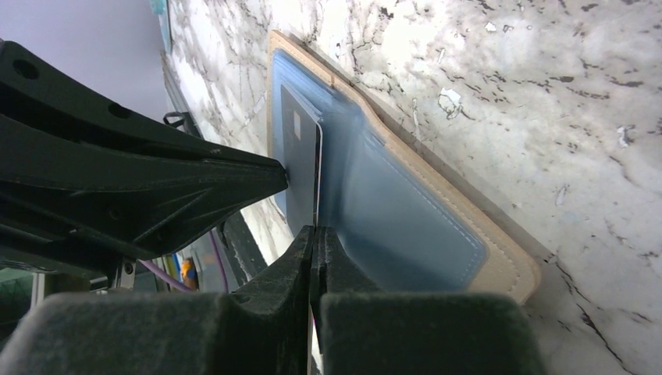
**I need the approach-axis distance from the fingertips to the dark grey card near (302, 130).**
3.7 cm.

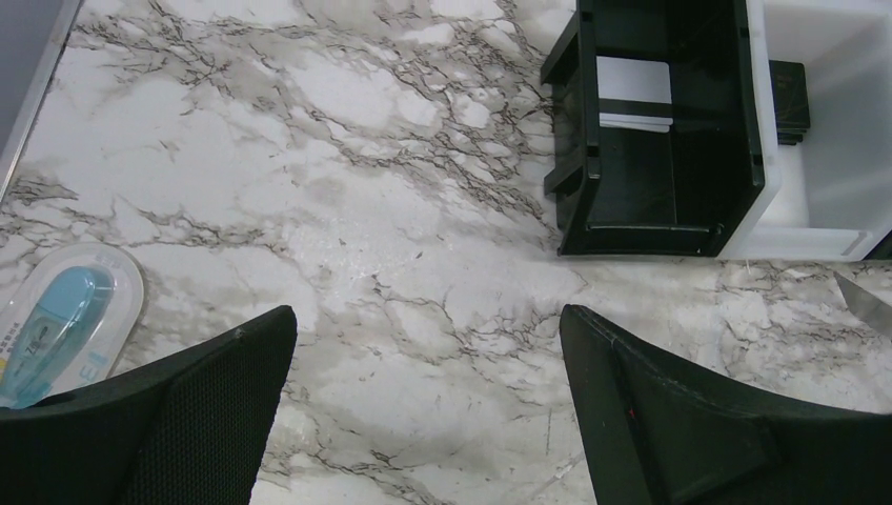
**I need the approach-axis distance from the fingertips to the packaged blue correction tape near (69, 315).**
7.1 cm.

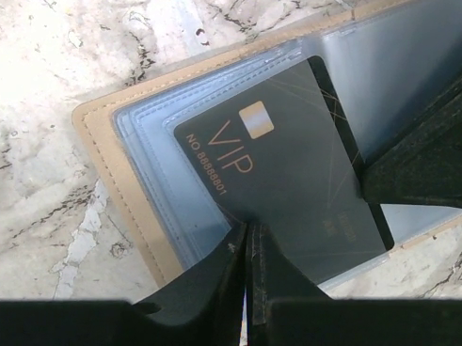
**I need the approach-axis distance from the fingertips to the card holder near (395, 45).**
5.4 cm.

